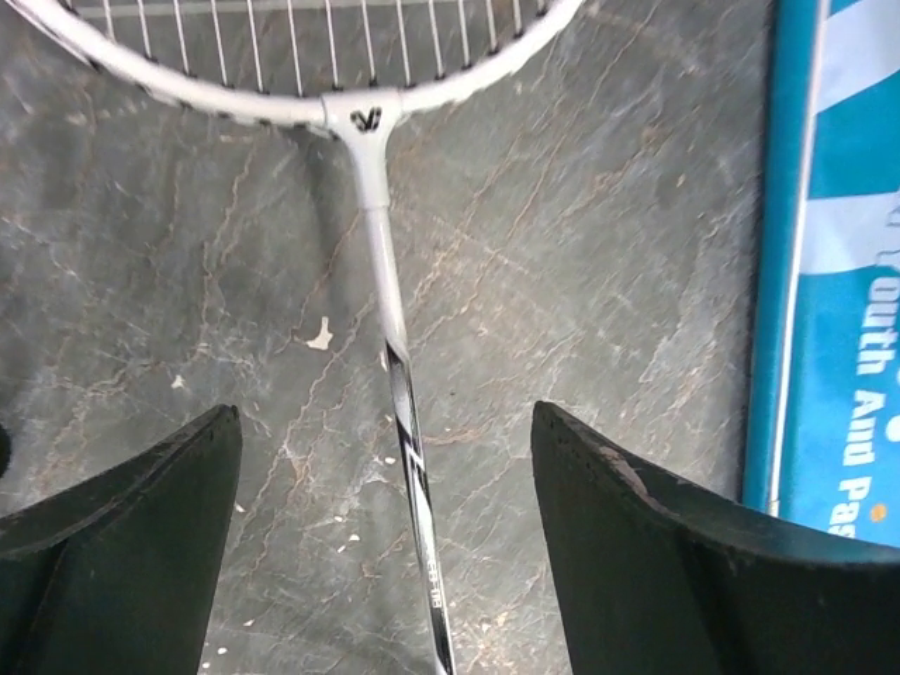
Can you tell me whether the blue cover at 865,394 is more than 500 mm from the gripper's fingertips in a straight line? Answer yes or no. No.
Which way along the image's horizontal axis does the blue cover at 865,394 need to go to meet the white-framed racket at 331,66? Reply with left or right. Left.
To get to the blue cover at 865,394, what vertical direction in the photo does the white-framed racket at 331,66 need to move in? Down.
